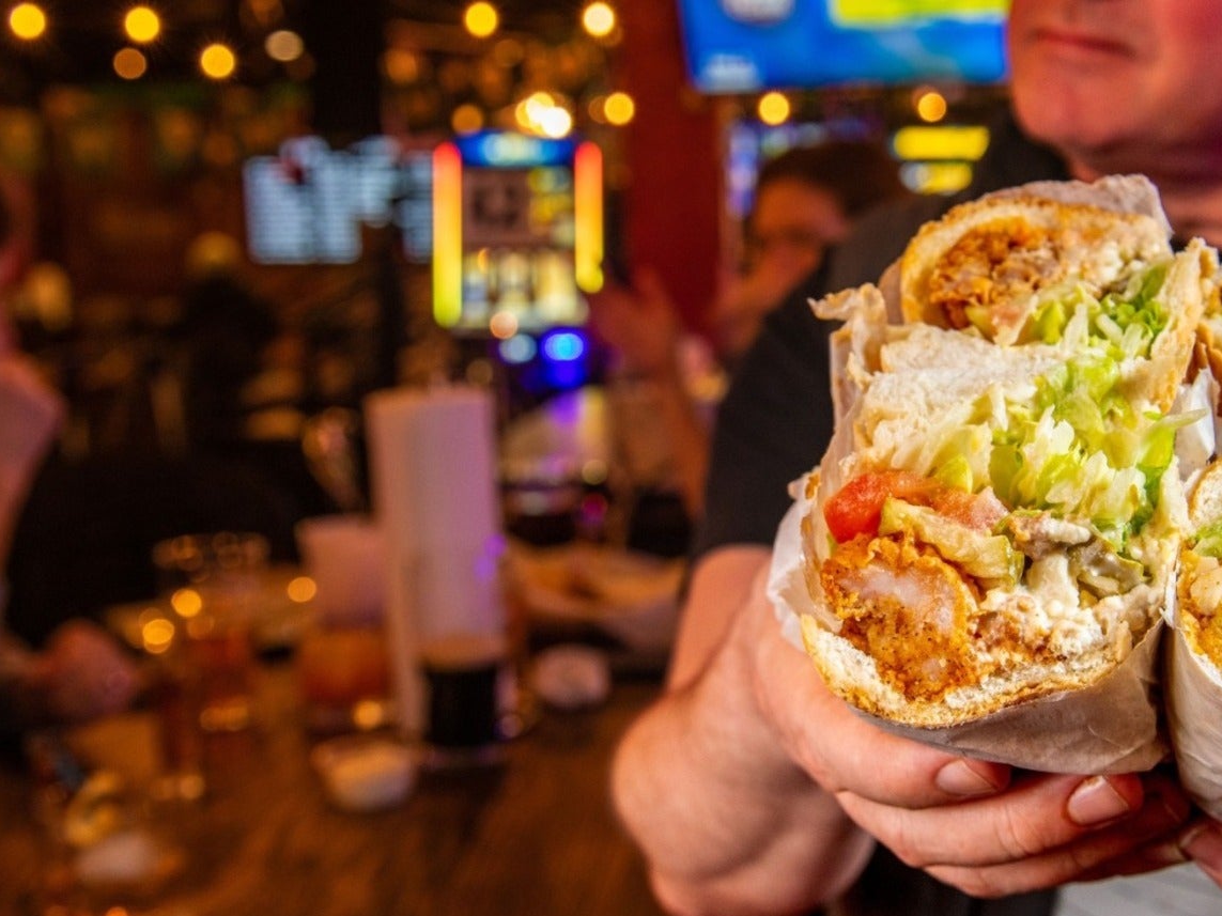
How long do you think the drinking glass @ (209, 641) is? Roughly is fine. -> 156 millimetres
Which is the far one, the po boy sandwich @ (1003, 456) or the drinking glass @ (209, 641)? -> the drinking glass
What's the grasp width for the po boy sandwich @ (1003, 456)? Roughly is fine. -> 87 millimetres
